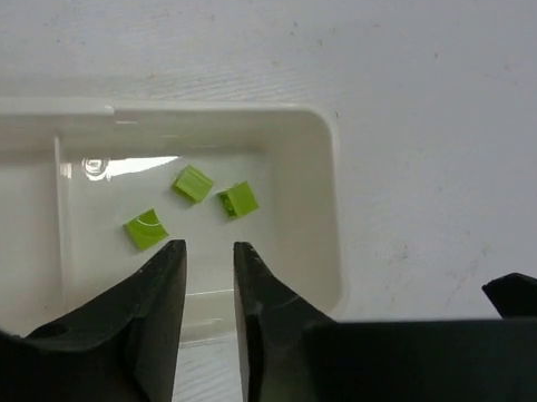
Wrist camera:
### For the square lime brick @ <237, 199>, the stationary target, which direction must the white tray @ <5, 196> be moved horizontally in the image? Answer in JSON.
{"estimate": "right"}

### Can you tell me whether moving the gripper 8 cm forward would bring its fingertips beyond the square lime brick @ <237, 199>? Answer in JSON.
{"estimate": true}

### Tell me if the lime green lego @ <146, 231> is on the right or left side of the gripper as shown in the photo. Answer in JSON.
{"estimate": "left"}

### After a forward step of 8 cm, would the gripper's fingertips sit beyond the white tray @ <5, 196>? Answer in JSON.
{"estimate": true}

